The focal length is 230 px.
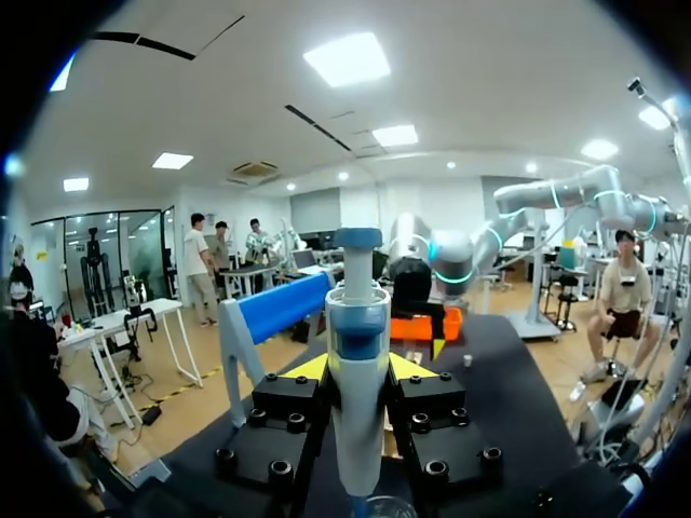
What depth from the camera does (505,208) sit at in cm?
66.5

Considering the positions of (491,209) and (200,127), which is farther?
(491,209)

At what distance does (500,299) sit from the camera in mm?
3309

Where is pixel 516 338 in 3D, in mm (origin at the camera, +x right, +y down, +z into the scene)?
(541, 232, 614)

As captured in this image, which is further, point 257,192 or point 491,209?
point 257,192

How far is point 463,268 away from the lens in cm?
50.4

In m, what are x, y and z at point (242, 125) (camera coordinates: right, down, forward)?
(-1.398, -1.770, 2.147)

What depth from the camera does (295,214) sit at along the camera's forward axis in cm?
645.7

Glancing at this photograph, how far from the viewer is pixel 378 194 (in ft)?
18.445

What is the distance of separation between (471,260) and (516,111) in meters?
2.860

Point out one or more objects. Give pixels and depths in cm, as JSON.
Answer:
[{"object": "pipette", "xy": [356, 325], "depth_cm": 9.9}]

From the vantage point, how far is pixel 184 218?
3566mm

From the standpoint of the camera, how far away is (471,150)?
326.4 centimetres

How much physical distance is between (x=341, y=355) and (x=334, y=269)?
8.241 ft

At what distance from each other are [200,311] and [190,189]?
2652 millimetres

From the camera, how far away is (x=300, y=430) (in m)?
0.075

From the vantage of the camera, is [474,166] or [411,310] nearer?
[411,310]

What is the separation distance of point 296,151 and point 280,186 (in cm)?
196.4
